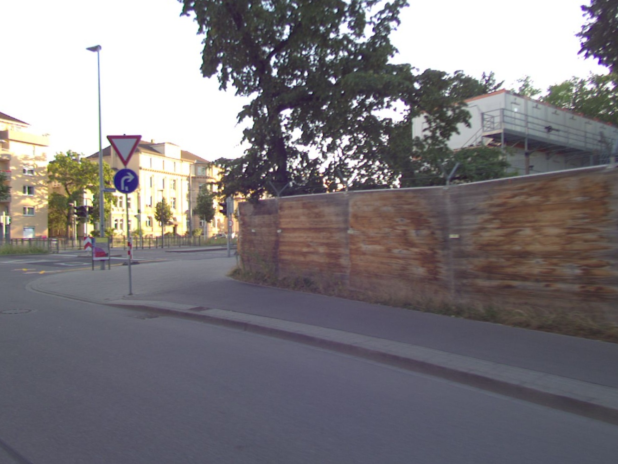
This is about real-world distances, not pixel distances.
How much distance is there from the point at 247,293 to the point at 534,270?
19.0ft

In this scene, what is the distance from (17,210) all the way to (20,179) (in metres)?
4.18

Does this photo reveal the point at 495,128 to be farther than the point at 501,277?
Yes

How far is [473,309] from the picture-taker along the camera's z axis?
7.74 m

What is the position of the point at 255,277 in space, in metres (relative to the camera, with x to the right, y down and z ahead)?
(-1.45, 1.19, 12.36)

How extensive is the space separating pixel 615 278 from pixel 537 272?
957mm

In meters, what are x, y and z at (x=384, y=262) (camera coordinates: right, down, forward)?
(1.45, 0.58, 9.32)

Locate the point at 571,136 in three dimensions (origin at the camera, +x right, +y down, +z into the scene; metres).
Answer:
(16.89, -6.01, 31.90)

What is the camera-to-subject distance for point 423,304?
8.34 m

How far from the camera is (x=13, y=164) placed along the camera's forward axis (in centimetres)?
5862

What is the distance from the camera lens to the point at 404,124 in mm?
11193

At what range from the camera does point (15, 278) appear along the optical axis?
1498 cm

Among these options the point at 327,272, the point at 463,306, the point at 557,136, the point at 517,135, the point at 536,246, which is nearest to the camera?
the point at 536,246

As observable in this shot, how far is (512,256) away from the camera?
737 centimetres

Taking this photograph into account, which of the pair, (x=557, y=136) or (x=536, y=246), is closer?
(x=536, y=246)

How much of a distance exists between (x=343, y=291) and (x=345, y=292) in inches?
2.8

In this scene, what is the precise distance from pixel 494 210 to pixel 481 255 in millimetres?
734

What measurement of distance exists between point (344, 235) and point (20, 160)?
6440 centimetres

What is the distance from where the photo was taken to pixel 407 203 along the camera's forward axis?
8804 millimetres

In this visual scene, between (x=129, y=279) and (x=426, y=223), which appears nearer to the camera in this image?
(x=426, y=223)

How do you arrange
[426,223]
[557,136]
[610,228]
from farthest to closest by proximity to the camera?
[557,136] → [426,223] → [610,228]

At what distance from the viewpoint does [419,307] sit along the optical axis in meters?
8.18

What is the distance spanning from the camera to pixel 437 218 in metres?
8.34
